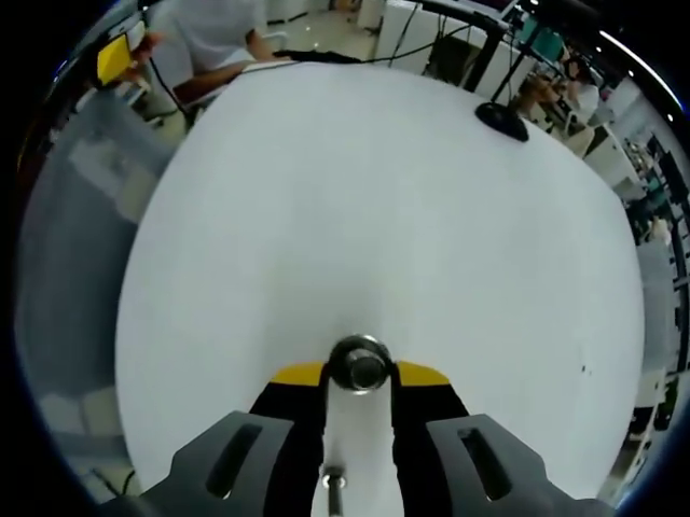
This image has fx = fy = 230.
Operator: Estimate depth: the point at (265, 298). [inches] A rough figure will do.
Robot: The camera is 7 in from the point at (265, 298).
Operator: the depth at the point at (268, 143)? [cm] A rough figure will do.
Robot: About 21 cm from the camera.
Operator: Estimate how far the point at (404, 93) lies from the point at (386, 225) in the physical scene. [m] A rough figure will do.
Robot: Approximately 0.24 m.
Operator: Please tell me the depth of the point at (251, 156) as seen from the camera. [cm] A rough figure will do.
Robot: About 21 cm.
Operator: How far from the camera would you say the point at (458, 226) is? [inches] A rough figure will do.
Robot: Roughly 8 in.
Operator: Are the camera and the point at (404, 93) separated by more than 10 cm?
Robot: yes
